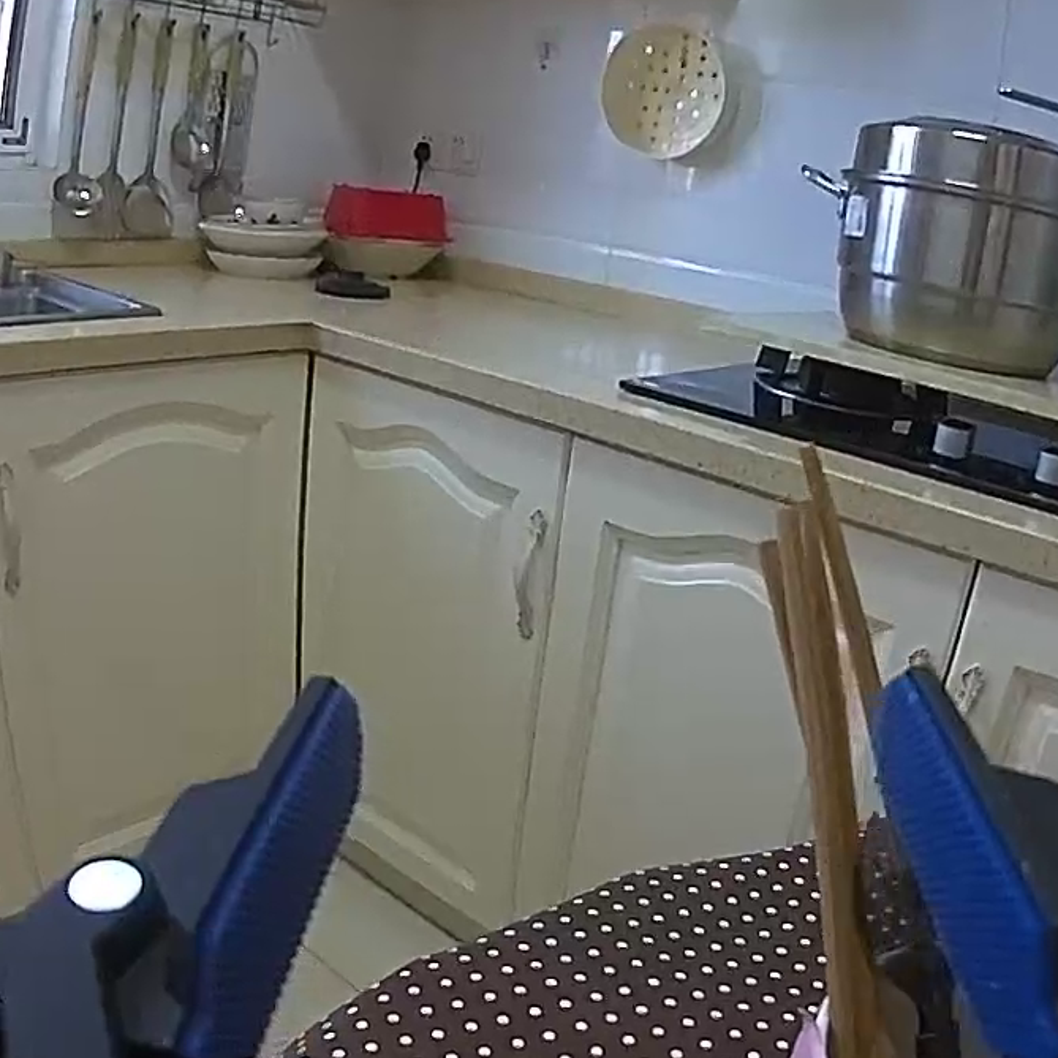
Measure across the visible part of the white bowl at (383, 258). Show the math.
Physical span ≈ 17.5 cm
Edges: (331, 254), (431, 262)
Span in the image = √((431 − 331)² + (262 − 254)²) = 100 px
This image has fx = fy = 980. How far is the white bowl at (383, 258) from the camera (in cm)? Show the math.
Distance from the camera = focal length × physical span / span in the image = 980 × 17.5 / 100 = 171.5 cm
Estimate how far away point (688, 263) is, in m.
1.514
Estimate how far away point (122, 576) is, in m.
1.004
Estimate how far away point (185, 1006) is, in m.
0.064
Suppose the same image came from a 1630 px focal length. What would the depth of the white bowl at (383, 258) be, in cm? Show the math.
Distance from the camera = focal length × physical span / span in the image = 1630 × 17.5 / 100 = 285.2 cm
